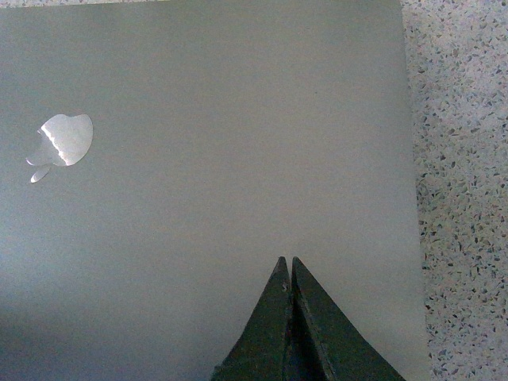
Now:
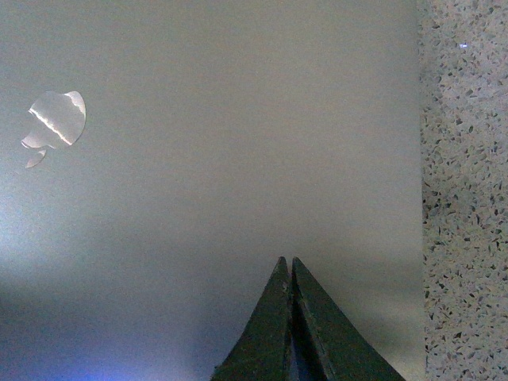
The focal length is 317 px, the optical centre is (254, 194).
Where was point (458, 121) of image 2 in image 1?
[441, 157]
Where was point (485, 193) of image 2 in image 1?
[466, 223]
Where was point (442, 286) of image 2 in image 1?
[428, 307]
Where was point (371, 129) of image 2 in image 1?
[363, 168]
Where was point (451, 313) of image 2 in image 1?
[436, 332]
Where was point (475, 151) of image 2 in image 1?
[456, 184]
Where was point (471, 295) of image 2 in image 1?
[454, 316]
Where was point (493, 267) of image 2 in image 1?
[473, 290]
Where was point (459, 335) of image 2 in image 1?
[443, 353]
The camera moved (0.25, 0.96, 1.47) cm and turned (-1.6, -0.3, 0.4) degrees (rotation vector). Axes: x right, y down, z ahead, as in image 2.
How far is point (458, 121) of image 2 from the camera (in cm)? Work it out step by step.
Same point in image 1: (441, 157)
Lens distortion: small
Corrected for the turn = (441, 157) rotated by (1.6, 0.3, -0.4) degrees = (444, 147)
Parallax in y = 147 - 121 = 26 px
Pixels from centre = 147 - 194 = -47 px
Depth = (focal length * move down - pixels from centre * move ahead) / parallax = (317 * 0.96 - (-47) * 1.47) / 26 = (304.32 - (-69.09)) / 26 = 373.41 / 26 = 14.4 cm
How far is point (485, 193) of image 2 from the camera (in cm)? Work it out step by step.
Same point in image 1: (466, 223)
Lens distortion: small
Corrected for the turn = (466, 223) rotated by (1.6, 0.3, -0.4) degrees = (468, 213)
Parallax in y = 213 - 193 = 20 px
Pixels from centre = 213 - 194 = 19 px
Depth = (focal length * move down - pixels from centre * move ahead) / parallax = (317 * 0.96 - 19 * 1.47) / 20 = (304.32 - 27.93) / 20 = 276.39 / 20 = 13.8 cm
